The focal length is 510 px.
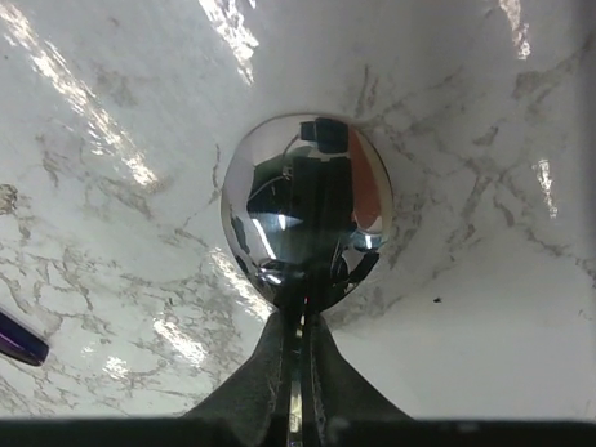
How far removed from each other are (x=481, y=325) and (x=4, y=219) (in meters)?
0.13

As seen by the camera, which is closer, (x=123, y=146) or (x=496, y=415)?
(x=123, y=146)

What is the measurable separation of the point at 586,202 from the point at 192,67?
0.09m

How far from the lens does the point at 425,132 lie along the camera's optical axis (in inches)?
3.89

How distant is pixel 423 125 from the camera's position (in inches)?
3.85

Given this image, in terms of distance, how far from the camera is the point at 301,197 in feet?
0.35

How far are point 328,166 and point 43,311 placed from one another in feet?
0.37

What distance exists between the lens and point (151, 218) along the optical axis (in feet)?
0.41

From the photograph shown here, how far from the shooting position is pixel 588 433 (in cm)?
3.3

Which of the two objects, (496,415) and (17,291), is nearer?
(17,291)

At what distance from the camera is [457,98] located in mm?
93

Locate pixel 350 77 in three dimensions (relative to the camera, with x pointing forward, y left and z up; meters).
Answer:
(0.093, -0.009, 0.026)

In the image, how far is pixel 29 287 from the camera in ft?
0.50

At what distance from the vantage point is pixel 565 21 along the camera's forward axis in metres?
0.08

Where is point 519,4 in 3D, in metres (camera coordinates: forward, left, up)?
(0.081, -0.035, 0.034)

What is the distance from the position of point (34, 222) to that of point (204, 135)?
5.7cm

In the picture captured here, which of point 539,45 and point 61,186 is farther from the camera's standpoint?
point 61,186

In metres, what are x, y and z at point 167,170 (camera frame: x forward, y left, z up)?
(0.113, 0.029, 0.012)

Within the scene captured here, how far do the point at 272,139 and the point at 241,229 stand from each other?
0.02m

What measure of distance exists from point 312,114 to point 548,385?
12.4 cm

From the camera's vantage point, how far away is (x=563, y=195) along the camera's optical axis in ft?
0.35

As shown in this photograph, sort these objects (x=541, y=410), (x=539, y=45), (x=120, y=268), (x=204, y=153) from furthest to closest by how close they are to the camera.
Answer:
(x=541, y=410), (x=120, y=268), (x=204, y=153), (x=539, y=45)

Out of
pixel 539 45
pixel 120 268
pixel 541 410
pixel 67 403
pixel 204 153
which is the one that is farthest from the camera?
pixel 67 403
